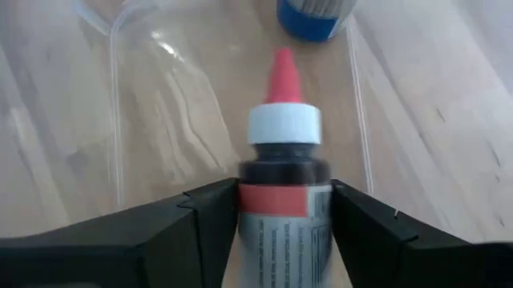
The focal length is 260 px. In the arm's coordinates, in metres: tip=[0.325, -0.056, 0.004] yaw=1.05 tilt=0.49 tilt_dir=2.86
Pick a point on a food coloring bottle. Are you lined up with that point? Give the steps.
Food coloring bottle: pixel (284, 171)
Spot straight below the gripper: (287, 188)
Gap right in the picture ~ 0.000 m
Gap up in the picture ~ 0.007 m
Picture right, in the arm's axes = (cos(yaw), sin(yaw)) = (cos(1.05), sin(1.05)) = (0.498, 0.867)
Picture up, in the arm's axes = (-sin(yaw), cos(yaw)) = (-0.867, 0.498)
Move = gap right * picture right + gap up * picture up = 0.000 * (0.498, 0.867) + 0.007 * (-0.867, 0.498) = (-0.006, 0.003) m
New position = tip + move = (0.325, -0.056) + (-0.006, 0.003) = (0.319, -0.053) m
Distance to move = sqrt((-0.006)**2 + 0.003**2) = 0.007 m
Lined up (within 0.02 m)? 0.007 < 0.02, so yes
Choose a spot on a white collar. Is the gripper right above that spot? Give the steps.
White collar: pixel (284, 125)
Spot straight below the gripper: (287, 188)
Gap right in the picture ~ 0.000 m
Gap up in the picture ~ 0.023 m
Picture right, in the arm's axes = (cos(yaw), sin(yaw)) = (cos(1.05), sin(1.05)) = (0.498, 0.867)
Picture up, in the arm's axes = (-sin(yaw), cos(yaw)) = (-0.867, 0.498)
Move = gap right * picture right + gap up * picture up = 0.000 * (0.498, 0.867) + 0.023 * (-0.867, 0.498) = (-0.020, 0.011) m
New position = tip + move = (0.325, -0.056) + (-0.020, 0.011) = (0.305, -0.045) m
Distance to move = sqrt((-0.020)**2 + 0.011**2) = 0.023 m
Lined up (within 0.02 m)? 0.023 >= 0.02, so no
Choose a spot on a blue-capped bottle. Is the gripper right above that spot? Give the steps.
Blue-capped bottle: pixel (313, 17)
Spot straight below the gripper: (287, 188)
Gap right in the picture ~ 0.012 m
Gap up in the picture ~ 0.072 m
Picture right, in the arm's axes = (cos(yaw), sin(yaw)) = (cos(1.05), sin(1.05)) = (0.498, 0.867)
Picture up, in the arm's axes = (-sin(yaw), cos(yaw)) = (-0.867, 0.498)
Move = gap right * picture right + gap up * picture up = 0.012 * (0.498, 0.867) + 0.072 * (-0.867, 0.498) = (-0.056, 0.046) m
New position = tip + move = (0.325, -0.056) + (-0.056, 0.046) = (0.269, -0.010) m
Distance to move = sqrt((-0.056)**2 + 0.046**2) = 0.072 m
Lined up (within 0.02 m)? 0.072 >= 0.02, so no
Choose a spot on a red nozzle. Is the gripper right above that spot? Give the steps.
Red nozzle: pixel (282, 76)
Spot straight below the gripper: (287, 188)
Gap right in the picture ~ -0.001 m
Gap up in the picture ~ 0.042 m
Picture right, in the arm's axes = (cos(yaw), sin(yaw)) = (cos(1.05), sin(1.05)) = (0.498, 0.867)
Picture up, in the arm's axes = (-sin(yaw), cos(yaw)) = (-0.867, 0.498)
Move = gap right * picture right + gap up * picture up = -0.001 * (0.498, 0.867) + 0.042 * (-0.867, 0.498) = (-0.037, 0.020) m
New position = tip + move = (0.325, -0.056) + (-0.037, 0.020) = (0.288, -0.036) m
Distance to move = sqrt((-0.037)**2 + 0.020**2) = 0.042 m
Lined up (within 0.02 m)? 0.042 >= 0.02, so no
